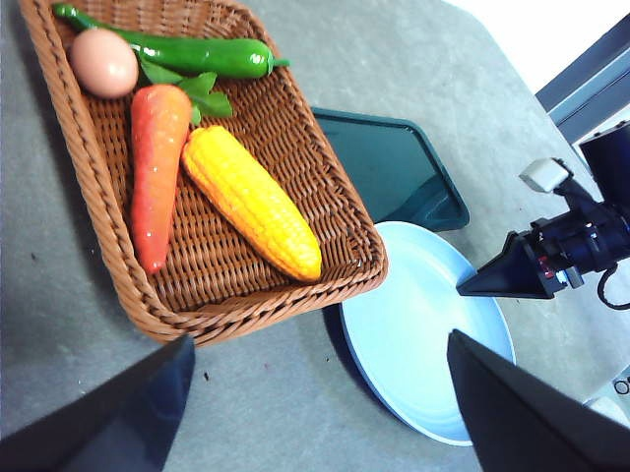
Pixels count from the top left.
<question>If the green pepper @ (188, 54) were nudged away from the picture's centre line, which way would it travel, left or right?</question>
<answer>Left</answer>
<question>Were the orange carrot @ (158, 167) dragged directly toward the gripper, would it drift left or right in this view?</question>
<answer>Right</answer>
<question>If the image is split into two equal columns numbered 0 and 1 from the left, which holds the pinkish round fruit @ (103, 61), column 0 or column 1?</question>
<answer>Column 0</answer>
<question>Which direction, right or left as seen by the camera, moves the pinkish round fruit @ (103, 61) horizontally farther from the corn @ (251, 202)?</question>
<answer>Left</answer>
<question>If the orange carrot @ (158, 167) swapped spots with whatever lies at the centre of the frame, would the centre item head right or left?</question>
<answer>Left</answer>
